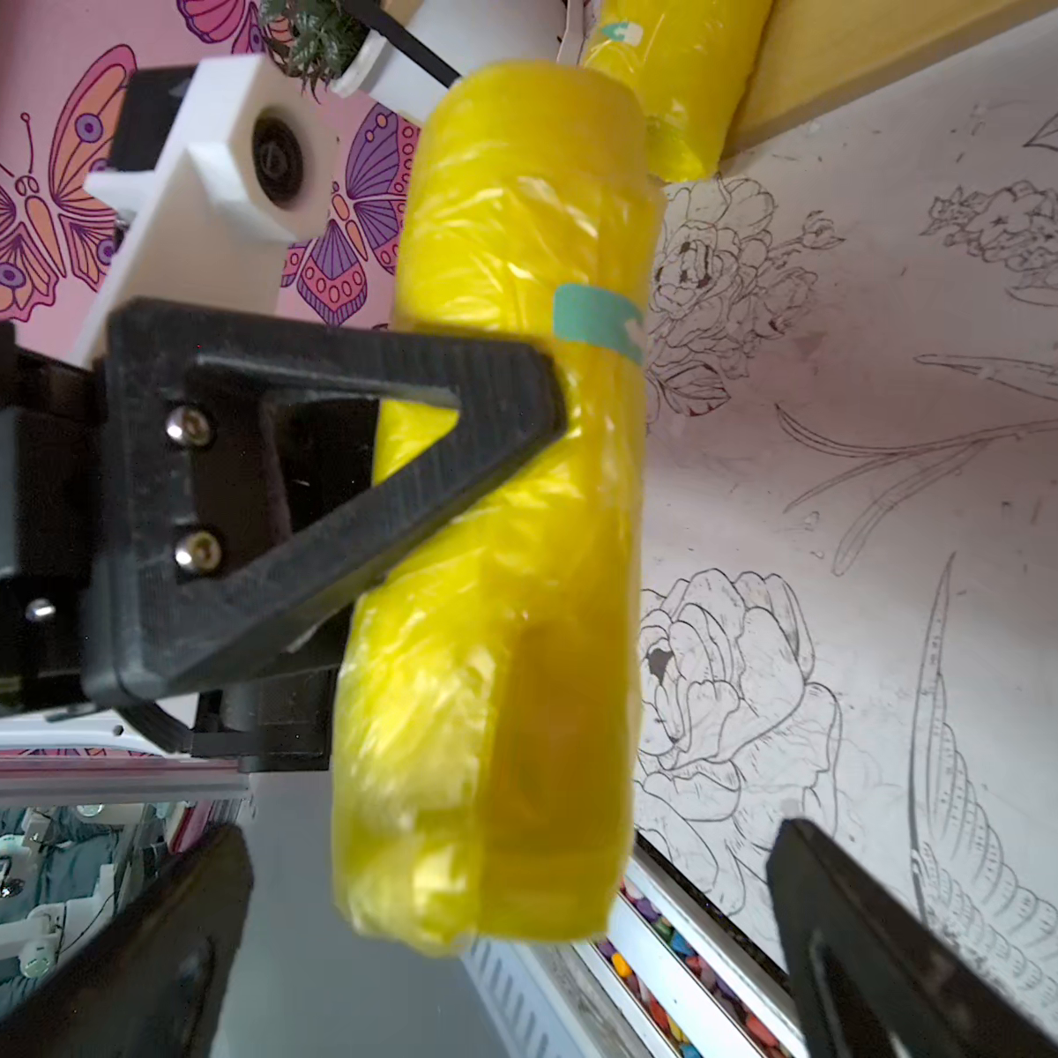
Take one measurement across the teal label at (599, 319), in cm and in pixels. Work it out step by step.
Actual span ≈ 1.7 cm
Edge pixels: (553, 304), (643, 334)
Apparent span = √((643 − 553)² + (334 − 304)²) = 95 px
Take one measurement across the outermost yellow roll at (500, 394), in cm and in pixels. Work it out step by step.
Actual span ≈ 13.4 cm
Edge pixels: (475, 934), (516, 63)
Apparent span = √((516 − 475)² + (934 − 63)²) = 872 px
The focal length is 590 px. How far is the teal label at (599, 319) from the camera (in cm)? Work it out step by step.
Depth = focal length × actual span / apparent span = 590 × 1.7 / 95 = 10.6 cm
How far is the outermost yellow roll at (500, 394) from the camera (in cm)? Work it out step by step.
Depth = focal length × actual span / apparent span = 590 × 13.4 / 872 = 9.1 cm
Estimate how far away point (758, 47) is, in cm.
30.4
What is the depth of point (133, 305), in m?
0.106
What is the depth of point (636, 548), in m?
0.100
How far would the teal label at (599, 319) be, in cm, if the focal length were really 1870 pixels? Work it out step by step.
Depth = focal length × actual span / apparent span = 1870 × 1.7 / 95 = 33.5 cm
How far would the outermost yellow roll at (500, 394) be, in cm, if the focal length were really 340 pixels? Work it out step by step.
Depth = focal length × actual span / apparent span = 340 × 13.4 / 872 = 5.2 cm
